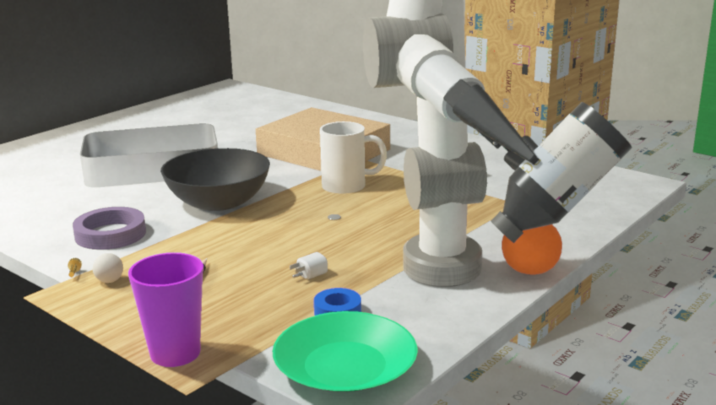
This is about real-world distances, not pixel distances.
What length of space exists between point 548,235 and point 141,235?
0.59m

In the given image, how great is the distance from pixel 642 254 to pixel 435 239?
7.850ft

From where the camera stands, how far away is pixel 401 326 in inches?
40.36

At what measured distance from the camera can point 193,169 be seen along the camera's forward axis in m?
1.48

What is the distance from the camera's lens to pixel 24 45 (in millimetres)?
1707

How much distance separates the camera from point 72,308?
112.2cm

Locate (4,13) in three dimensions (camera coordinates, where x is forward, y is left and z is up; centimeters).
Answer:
(165.9, 66.3, 35.4)

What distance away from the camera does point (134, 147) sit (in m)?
1.63

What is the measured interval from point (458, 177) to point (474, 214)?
27.0 cm

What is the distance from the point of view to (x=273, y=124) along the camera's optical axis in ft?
5.38

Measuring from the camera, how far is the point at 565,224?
4.385 feet

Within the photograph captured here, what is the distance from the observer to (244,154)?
1.48 metres

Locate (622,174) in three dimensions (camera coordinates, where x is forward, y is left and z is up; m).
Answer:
(1.522, -0.455, 0.049)

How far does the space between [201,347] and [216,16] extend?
1.20 m

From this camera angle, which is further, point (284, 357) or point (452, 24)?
point (452, 24)

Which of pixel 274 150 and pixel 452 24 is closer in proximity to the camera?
pixel 452 24

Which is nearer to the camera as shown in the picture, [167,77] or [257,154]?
[257,154]

